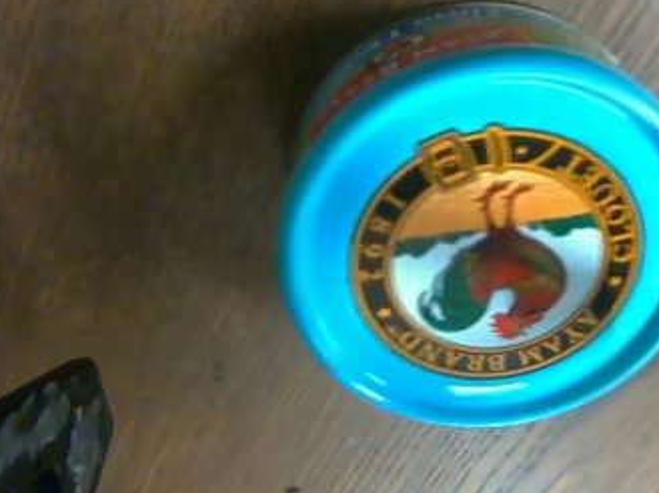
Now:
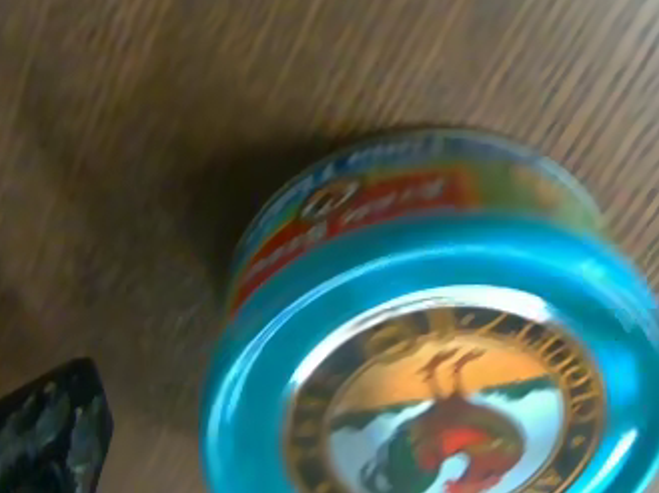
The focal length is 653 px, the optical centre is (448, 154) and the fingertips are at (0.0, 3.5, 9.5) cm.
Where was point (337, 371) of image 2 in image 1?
[402, 196]
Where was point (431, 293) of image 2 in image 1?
[492, 121]
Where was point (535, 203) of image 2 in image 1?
[585, 50]
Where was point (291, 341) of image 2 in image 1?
[364, 164]
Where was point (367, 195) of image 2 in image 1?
[433, 41]
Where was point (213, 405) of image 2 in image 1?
[294, 221]
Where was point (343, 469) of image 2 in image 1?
[404, 296]
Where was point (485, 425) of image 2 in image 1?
[532, 260]
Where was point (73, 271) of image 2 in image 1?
[159, 131]
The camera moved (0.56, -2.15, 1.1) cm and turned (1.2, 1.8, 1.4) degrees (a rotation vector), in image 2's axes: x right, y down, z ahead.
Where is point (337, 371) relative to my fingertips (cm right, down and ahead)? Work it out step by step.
Match in image 1: (402, 196)
Lens distortion: small
Without the rotation = (402, 196) rotated by (-1.2, -1.8, -1.4) degrees = (382, 211)
Parallax in y = 211 - 371 = -160 px
Pixels from centre = 211 - 154 = 57 px
Depth = (focal length × move down - pixels from centre × move ahead) / parallax = (653 × (-2.15) - 57 × 1.1) / (-160) = (-1403.95 - 62.7) / (-160) = -1466.65 / (-160) = 9.2 cm
Right of the camera = (x - centre x) × depth / focal length = (337 - 448) × 9.2 / 653 = -1.6 cm
Down from the camera = (y - centre y) × depth / focal length = (371 - 154) × 9.2 / 653 = 3.1 cm
From the fingertips = (right, down, depth) - fingertips = (-1.6, 3.1, 9.2) - (0.0, 3.5, 9.5) = (-1.6, -0.4, -0.3) cm
Is that point where the fingertips would close? yes
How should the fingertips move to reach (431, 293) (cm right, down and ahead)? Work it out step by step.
Match in image 1: (492, 121)
Lens distortion: small
Without the rotation = (492, 121) rotated by (-1.2, -1.8, -1.4) degrees = (471, 134)
Parallax in y = 134 - 293 = -159 px
Pixels from centre = 134 - 154 = -20 px
Depth = (focal length × move down - pixels from centre × move ahead) / parallax = (653 × (-2.15) - (-20) × 1.1) / (-159) = (-1403.95 - (-22)) / (-159) = -1381.95 / (-159) = 8.7 cm
Right of the camera = (x - centre x) × depth / focal length = (431 - 448) × 8.7 / 653 = -0.2 cm
Down from the camera = (y - centre y) × depth / focal length = (293 - 154) × 8.7 / 653 = 1.9 cm
From the fingertips = (right, down, depth) - fingertips = (-0.2, 1.9, 8.7) - (0.0, 3.5, 9.5) = (-0.2, -1.6, -0.8) cm
Is that point where the fingertips would close? no
